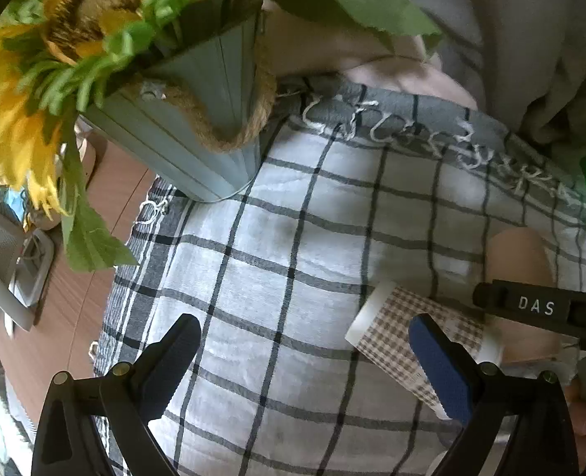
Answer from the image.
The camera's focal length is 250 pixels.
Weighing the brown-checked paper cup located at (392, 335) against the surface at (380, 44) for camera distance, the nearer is the brown-checked paper cup located at (392, 335).
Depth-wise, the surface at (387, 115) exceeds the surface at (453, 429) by 0.11 m.
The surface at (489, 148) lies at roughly 0.22 m from the camera.
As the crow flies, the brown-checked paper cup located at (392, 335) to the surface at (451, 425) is 0.13 m.
